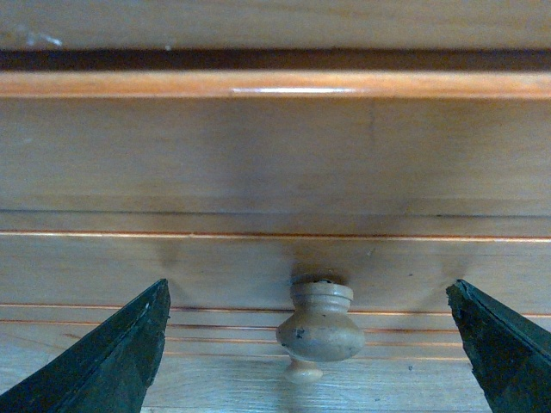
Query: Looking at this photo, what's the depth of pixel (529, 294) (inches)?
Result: Depth: 4.1 in.
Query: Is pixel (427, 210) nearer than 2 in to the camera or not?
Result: Nope.
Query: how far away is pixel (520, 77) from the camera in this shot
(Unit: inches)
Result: Roughly 1.7 in.
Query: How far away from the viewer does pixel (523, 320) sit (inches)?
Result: Roughly 3.1 in from the viewpoint.
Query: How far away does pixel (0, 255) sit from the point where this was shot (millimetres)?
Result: Roughly 88 mm.
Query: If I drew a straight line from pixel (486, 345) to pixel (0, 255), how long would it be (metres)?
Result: 0.125 m
